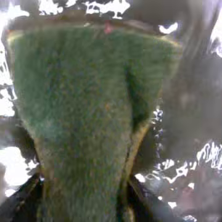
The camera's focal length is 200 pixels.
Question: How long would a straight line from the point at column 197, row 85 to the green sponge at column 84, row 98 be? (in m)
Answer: 0.051 meters

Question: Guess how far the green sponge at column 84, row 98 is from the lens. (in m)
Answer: 0.077 meters

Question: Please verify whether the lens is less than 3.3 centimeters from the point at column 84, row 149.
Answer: no

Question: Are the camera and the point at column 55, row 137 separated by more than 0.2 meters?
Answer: no

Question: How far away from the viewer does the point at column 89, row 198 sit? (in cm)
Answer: 7.7 centimeters

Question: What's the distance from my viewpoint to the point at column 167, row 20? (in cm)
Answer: 8.0 centimeters

